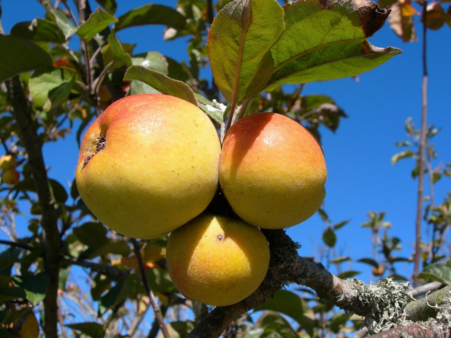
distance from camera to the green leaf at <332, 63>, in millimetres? 291 mm
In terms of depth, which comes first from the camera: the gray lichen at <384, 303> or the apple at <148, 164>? the apple
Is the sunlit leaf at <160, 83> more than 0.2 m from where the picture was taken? yes
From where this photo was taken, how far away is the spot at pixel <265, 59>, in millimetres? 277 mm
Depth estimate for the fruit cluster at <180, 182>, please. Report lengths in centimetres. 24.8 cm
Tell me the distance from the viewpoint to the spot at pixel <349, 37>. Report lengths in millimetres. 272 mm
